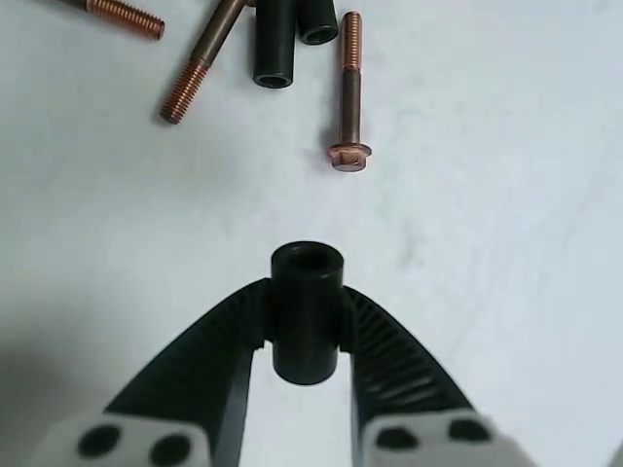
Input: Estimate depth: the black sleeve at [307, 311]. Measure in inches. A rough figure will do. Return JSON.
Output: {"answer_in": 5}
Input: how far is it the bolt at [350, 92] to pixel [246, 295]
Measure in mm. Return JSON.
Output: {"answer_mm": 120}
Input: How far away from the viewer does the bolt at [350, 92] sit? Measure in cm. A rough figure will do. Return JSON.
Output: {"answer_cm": 20}
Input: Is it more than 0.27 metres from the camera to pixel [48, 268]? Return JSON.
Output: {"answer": false}
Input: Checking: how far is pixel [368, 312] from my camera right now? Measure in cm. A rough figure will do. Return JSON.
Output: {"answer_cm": 12}
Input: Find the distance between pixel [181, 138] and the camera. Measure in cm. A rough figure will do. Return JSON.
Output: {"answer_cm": 19}
